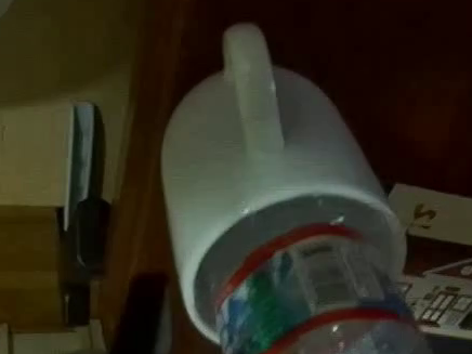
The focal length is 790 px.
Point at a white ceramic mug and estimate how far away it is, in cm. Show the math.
Position in the image: (260, 149)
Edge pixels: (166, 205), (352, 137)
Apparent size = √((352 - 166)² + (205 - 137)²) = 198 px
Real size ≈ 7.4 cm
Distance = focal length · real size / apparent size = 790 · 7.4 / 198 = 29.5 cm
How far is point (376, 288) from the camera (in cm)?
23.9
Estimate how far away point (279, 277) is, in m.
0.246
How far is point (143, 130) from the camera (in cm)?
36.6
